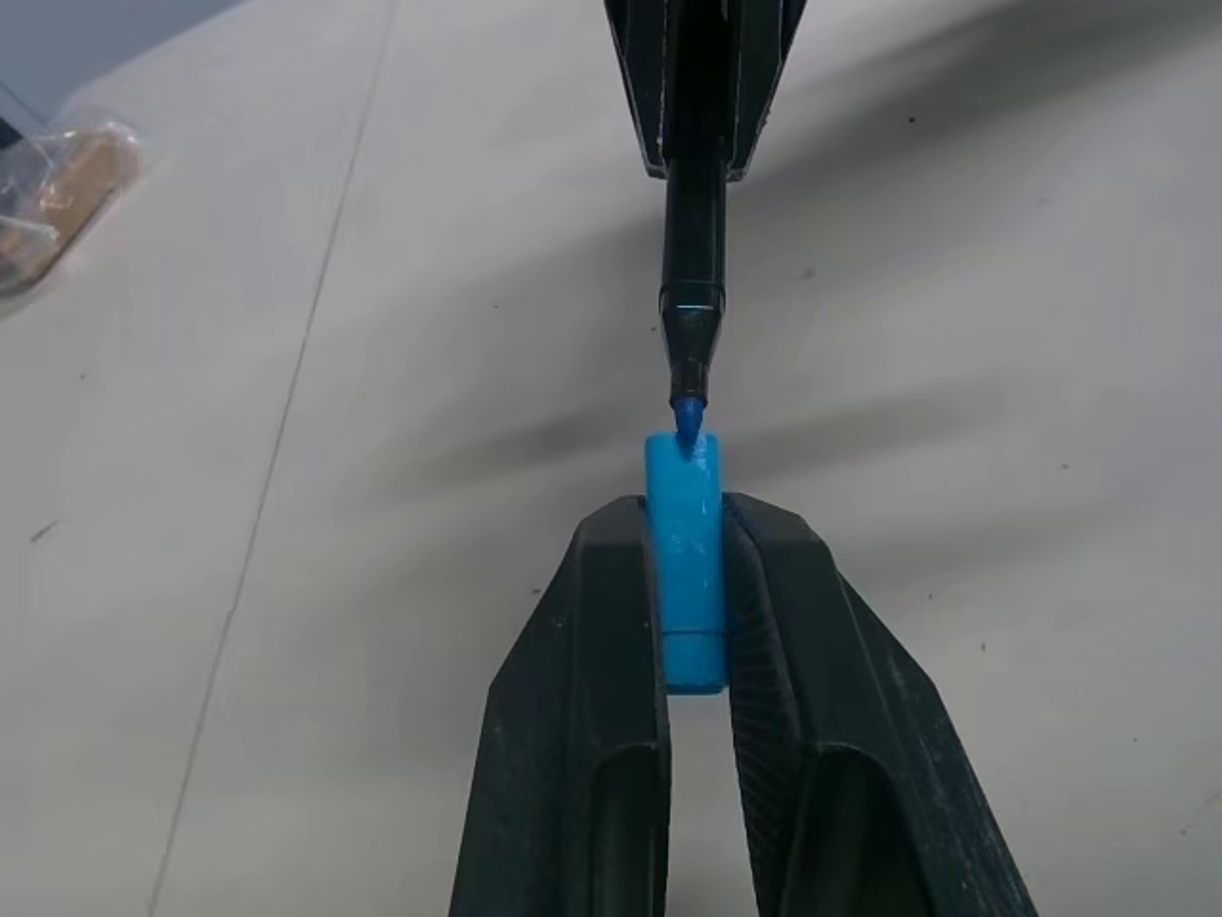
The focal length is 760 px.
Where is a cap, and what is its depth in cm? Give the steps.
Position in the image: (686, 556)
Endpoints: (682, 450), (687, 694)
Apparent size = sqrt((687 - 682)**2 + (694 - 450)**2) = 244 px
Physical size ~ 3.0 cm
Distance from the camera = focal length * physical size / apparent size = 760 * 3.0 / 244 = 9.3 cm
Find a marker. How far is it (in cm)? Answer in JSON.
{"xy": [694, 270], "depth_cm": 10.9}
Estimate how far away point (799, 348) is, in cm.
20.4
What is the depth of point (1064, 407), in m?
0.167
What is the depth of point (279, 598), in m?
0.236
